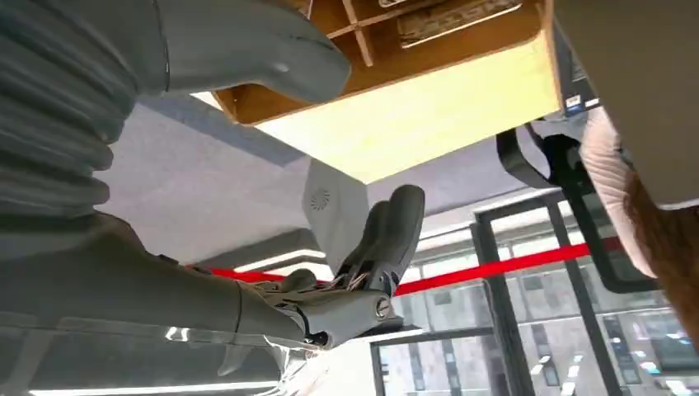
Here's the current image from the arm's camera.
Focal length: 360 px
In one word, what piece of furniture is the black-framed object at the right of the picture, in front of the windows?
Chair
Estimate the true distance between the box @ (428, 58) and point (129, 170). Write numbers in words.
two hundred two centimetres
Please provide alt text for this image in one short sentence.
A tilted view from a robot's wrist shows a dark grey robotic hand near a wooden compartmented box in a room with large windows.
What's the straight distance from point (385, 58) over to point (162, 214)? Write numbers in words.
two hundred fifty-two centimetres
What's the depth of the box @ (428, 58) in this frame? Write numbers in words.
twenty-one centimetres
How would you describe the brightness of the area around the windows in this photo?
The area around the windows is brightly lit, with some parts appearing washed out.
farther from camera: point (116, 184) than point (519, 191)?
no
